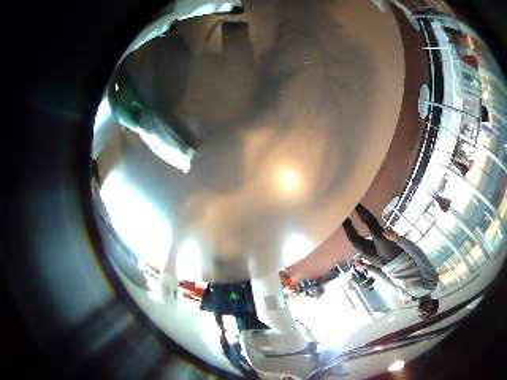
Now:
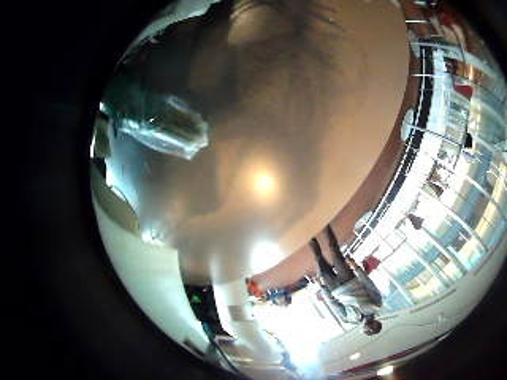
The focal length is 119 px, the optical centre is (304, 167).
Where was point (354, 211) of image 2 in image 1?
[381, 196]
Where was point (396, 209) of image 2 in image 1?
[424, 191]
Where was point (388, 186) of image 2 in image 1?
[414, 167]
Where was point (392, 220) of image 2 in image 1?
[420, 204]
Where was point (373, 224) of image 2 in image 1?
[401, 208]
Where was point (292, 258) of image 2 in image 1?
[323, 249]
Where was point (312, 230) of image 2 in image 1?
[328, 226]
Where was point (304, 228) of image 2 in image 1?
[320, 225]
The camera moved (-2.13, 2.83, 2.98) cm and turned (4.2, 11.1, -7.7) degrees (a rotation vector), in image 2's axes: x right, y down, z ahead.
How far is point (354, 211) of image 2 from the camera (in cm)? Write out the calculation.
Match in image 1: (381, 196)
Lens distortion: too large to triangulate
Depth by eye ~ 209.3 cm
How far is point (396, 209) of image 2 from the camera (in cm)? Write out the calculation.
Match in image 1: (424, 191)
Lens distortion: too large to triangulate
Depth by eye ~ 217.8 cm
